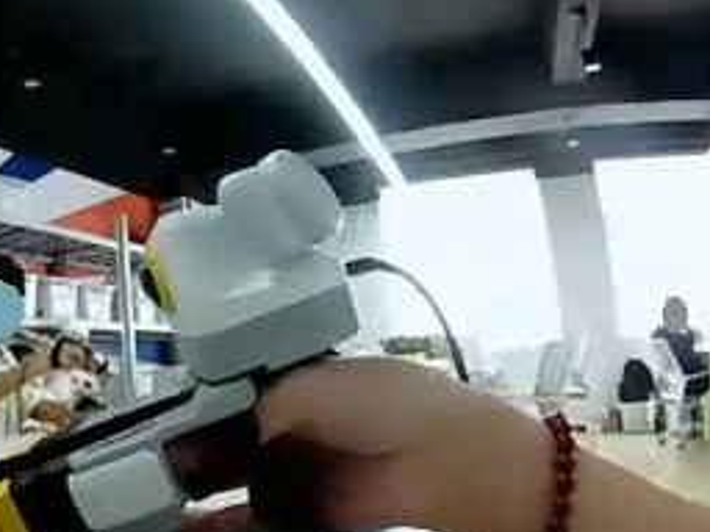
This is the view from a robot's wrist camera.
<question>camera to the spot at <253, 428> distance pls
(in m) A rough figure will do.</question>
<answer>Approx. 0.2 metres</answer>
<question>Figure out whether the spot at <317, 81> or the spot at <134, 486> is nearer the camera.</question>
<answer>The spot at <134, 486></answer>
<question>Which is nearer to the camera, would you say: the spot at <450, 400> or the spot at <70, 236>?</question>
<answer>The spot at <450, 400></answer>
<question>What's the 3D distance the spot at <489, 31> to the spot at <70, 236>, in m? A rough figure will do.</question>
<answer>Approx. 3.2 metres</answer>
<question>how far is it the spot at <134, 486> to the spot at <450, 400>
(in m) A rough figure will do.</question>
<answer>Approx. 0.1 metres</answer>
